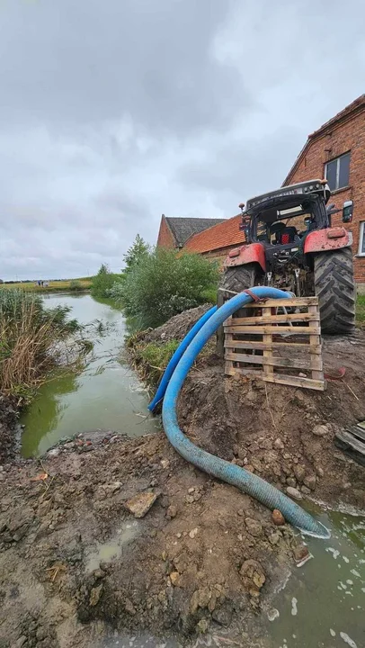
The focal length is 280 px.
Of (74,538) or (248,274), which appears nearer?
(74,538)

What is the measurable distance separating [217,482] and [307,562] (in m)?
0.77

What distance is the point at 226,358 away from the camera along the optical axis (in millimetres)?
3475

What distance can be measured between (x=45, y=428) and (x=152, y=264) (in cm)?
712

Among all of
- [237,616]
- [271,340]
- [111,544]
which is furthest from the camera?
[271,340]

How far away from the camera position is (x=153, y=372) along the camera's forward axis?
546 cm

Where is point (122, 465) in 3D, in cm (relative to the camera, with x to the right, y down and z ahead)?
(-60, 142, 286)

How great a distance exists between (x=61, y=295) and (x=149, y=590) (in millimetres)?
34289

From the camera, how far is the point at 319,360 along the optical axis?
9.21 feet

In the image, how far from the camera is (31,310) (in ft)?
21.2

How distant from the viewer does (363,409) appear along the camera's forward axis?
2.76 meters

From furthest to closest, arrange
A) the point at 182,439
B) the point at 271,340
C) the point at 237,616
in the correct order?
the point at 271,340 → the point at 182,439 → the point at 237,616

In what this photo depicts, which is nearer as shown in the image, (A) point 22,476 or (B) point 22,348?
(A) point 22,476

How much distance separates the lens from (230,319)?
11.6 ft

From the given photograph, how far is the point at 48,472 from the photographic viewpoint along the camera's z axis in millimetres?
2938

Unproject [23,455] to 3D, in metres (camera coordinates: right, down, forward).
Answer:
(-2.05, 1.70, 3.68)

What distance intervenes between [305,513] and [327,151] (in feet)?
42.2

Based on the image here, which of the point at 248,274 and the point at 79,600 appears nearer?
the point at 79,600

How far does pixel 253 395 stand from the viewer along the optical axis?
2.96m

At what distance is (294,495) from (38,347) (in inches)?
231

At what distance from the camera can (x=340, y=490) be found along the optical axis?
7.44 ft

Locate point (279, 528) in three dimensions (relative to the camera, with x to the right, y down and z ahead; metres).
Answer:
(0.67, 1.41, 1.96)

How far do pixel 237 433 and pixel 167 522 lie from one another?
1.01 m
